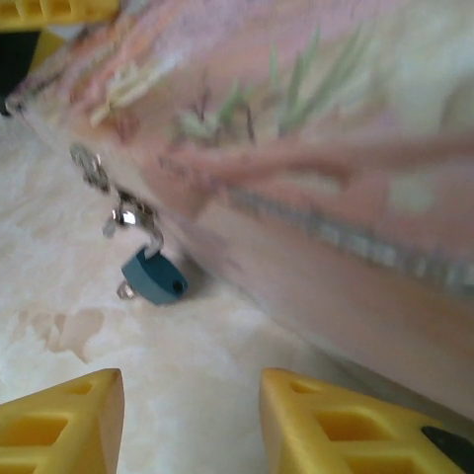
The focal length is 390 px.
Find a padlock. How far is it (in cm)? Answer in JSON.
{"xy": [153, 276], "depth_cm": 15.0}
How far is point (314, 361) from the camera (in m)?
0.124
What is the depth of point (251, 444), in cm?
11.9
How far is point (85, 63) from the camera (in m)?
0.161
